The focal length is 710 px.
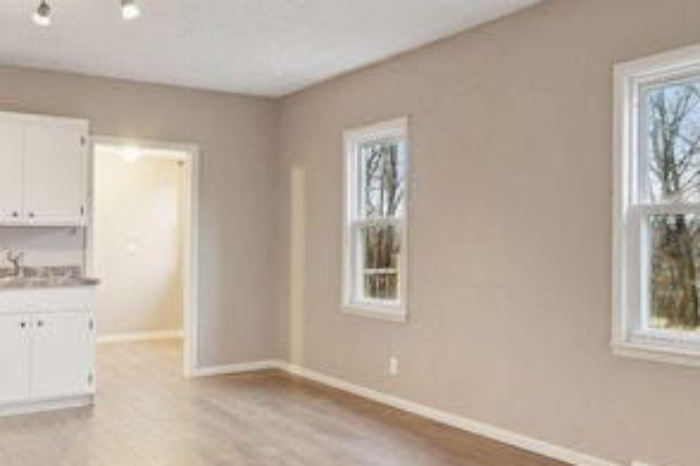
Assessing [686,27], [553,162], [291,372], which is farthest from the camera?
[291,372]

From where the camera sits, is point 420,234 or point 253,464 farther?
point 420,234

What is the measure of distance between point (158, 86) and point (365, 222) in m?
2.26

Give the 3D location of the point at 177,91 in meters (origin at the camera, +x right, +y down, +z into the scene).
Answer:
(-1.55, -1.27, 6.56)

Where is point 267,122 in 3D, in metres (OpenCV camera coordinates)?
(-0.79, -1.07, 7.08)

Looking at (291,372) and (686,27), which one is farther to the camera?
(291,372)

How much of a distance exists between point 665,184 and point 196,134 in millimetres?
4342

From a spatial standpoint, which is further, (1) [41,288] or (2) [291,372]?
(2) [291,372]

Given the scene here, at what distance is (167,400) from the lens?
561 centimetres

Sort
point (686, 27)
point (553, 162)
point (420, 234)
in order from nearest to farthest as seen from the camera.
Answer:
point (686, 27) < point (553, 162) < point (420, 234)

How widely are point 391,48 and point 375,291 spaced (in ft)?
6.38

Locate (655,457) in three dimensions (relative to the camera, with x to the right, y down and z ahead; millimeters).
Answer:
(1545, 1138, 3471)

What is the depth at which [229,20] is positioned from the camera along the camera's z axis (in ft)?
15.2

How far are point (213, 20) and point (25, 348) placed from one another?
273cm

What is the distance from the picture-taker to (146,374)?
6724 millimetres

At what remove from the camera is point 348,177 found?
6.03 metres

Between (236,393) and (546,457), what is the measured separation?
2750 millimetres

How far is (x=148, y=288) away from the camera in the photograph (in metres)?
9.18

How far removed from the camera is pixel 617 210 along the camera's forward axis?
12.1ft

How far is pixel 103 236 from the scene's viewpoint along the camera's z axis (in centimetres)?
881

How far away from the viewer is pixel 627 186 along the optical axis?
3.69 meters

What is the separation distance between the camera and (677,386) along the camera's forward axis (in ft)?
11.1

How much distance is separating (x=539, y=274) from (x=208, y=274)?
3.53 metres
